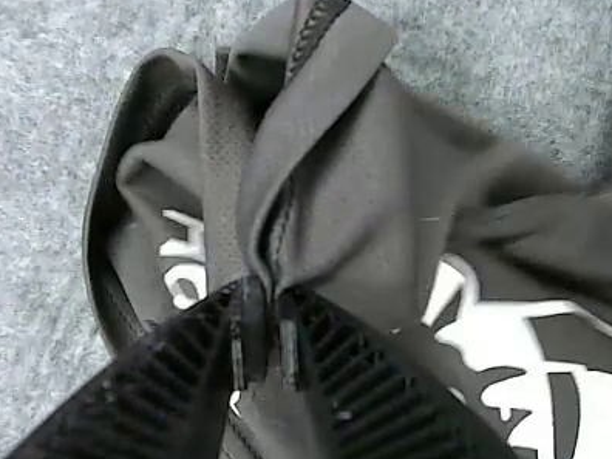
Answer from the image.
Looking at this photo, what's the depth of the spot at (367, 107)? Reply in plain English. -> The spot at (367, 107) sits about 15.3 cm away.
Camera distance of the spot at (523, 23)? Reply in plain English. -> The camera is 21.4 cm from the spot at (523, 23).
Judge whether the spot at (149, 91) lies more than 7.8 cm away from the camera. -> Yes
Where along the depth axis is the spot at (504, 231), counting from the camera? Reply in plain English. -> It's about 19.9 cm away.
